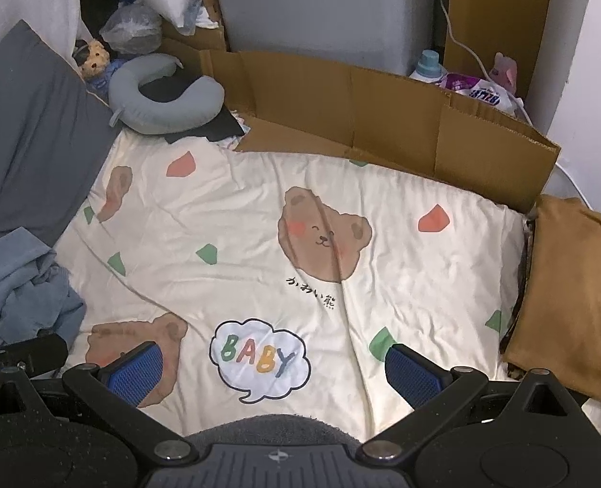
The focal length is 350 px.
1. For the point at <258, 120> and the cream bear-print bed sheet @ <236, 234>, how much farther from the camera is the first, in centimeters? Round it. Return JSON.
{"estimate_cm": 24}
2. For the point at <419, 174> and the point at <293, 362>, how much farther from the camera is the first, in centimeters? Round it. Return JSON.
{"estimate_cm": 22}
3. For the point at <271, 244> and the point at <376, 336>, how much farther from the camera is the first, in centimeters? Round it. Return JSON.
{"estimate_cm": 13}
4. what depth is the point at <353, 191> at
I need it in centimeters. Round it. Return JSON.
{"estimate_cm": 75}
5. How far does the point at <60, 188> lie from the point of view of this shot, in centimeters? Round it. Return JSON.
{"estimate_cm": 72}
